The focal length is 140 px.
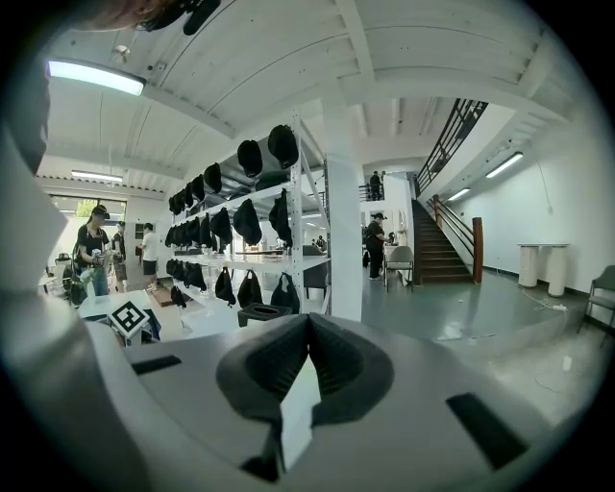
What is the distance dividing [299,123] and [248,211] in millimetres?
583

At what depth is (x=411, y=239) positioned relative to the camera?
7.630 feet

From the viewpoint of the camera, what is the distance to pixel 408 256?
6.512 feet

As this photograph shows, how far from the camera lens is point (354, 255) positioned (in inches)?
40.00

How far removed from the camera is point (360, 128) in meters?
4.567

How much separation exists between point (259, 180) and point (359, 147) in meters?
6.268

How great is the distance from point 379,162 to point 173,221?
7.172 m

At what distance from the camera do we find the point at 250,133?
1.550m

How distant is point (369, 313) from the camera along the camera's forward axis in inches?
65.81

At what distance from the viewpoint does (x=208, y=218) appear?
100.2 cm

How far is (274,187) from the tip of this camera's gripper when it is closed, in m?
0.731

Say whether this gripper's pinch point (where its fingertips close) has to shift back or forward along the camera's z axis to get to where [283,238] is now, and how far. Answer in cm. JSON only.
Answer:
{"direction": "forward", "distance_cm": 54.5}

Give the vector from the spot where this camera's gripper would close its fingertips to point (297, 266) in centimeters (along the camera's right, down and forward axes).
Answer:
(-4.1, 5.8, 57.5)

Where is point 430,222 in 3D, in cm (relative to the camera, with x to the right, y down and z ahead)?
(371.0, -63.5, 360.1)

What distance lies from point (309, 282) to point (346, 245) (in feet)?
1.871

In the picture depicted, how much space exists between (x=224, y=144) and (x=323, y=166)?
1728 millimetres

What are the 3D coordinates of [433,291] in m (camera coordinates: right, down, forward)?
(2.095, 0.801, 1.888)

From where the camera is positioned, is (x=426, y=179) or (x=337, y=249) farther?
(x=426, y=179)

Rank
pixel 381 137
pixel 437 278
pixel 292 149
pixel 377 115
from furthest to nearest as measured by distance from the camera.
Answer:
pixel 381 137, pixel 377 115, pixel 437 278, pixel 292 149

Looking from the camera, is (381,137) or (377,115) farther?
(381,137)

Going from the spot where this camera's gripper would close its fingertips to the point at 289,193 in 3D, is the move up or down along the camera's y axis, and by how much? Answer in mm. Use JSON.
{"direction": "up", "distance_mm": 299}

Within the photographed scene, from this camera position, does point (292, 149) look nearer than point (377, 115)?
Yes

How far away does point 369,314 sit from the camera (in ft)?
5.402

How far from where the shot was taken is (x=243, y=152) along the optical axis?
736 mm

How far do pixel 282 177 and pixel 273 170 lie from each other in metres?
0.202

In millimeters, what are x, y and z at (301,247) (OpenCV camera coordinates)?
(-29, 19, 679)

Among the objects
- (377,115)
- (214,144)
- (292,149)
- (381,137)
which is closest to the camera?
(292,149)
